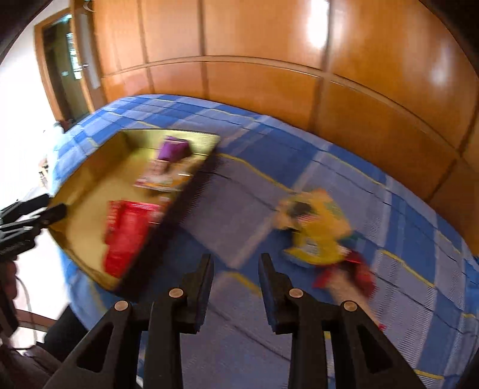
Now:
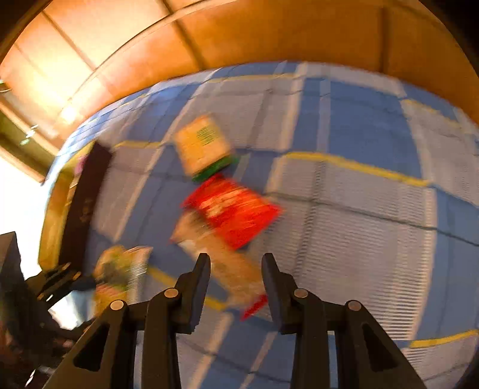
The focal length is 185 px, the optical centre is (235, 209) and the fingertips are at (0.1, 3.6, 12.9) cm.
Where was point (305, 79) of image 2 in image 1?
[391, 194]
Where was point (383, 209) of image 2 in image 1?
[414, 295]
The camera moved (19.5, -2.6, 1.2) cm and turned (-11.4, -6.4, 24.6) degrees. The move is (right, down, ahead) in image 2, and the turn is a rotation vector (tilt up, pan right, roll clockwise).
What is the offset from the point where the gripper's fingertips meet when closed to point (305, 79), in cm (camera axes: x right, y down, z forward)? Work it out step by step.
In image 1: (391, 194)
Lens distortion: too large to triangulate
Estimated depth ≈ 20.6 cm
Right of the camera ≈ 10.2 cm
Down from the camera ≈ -18.9 cm
From the fingertips = (right, down, depth) − fingertips = (10.2, -18.9, 20.6) − (0.1, 3.6, 12.9) = (10.1, -22.5, 7.7) cm
Would the fingertips close on that exact spot? no
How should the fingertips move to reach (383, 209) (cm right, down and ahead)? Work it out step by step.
In image 1: (414, 295)
Lens distortion: too large to triangulate
Estimated depth ≈ 12.4 cm
Right of the camera ≈ 13.0 cm
Down from the camera ≈ 0.0 cm
From the fingertips = (right, down, depth) − fingertips = (13.0, 0.0, 12.4) − (0.1, 3.6, 12.9) = (12.9, -3.6, -0.5) cm
Would the fingertips close on that exact spot? no
